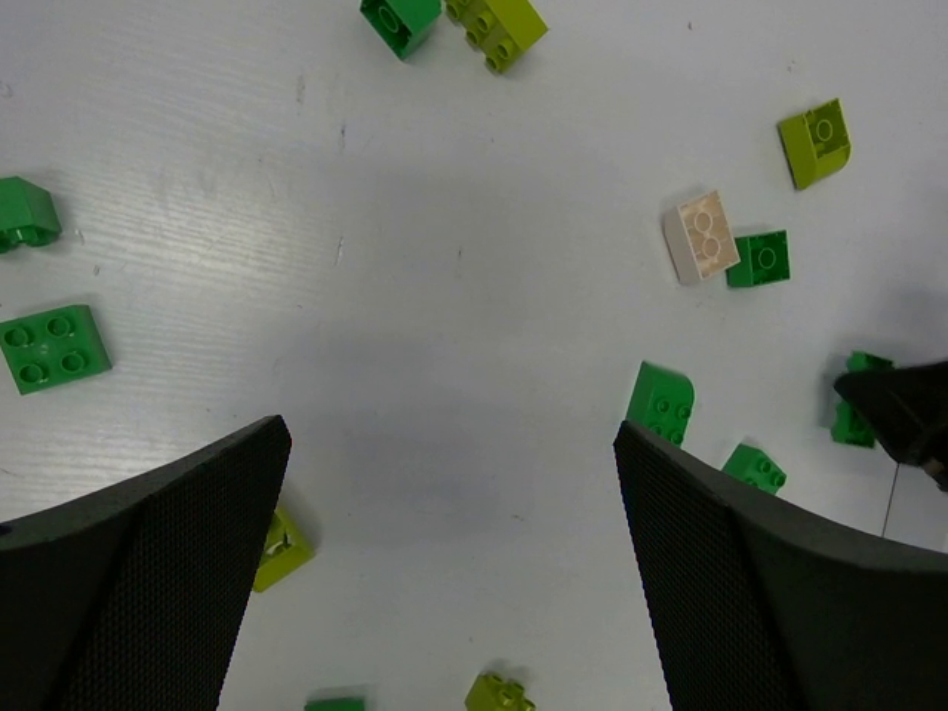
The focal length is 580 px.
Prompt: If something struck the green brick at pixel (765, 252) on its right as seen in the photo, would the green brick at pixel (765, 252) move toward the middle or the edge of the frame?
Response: the middle

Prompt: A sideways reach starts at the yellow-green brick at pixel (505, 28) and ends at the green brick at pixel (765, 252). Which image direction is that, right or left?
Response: right

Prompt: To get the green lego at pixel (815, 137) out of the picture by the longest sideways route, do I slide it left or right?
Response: left

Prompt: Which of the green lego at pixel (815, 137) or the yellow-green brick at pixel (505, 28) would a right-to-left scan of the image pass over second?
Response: the yellow-green brick

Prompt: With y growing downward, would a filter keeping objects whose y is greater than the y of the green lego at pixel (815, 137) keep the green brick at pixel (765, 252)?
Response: yes

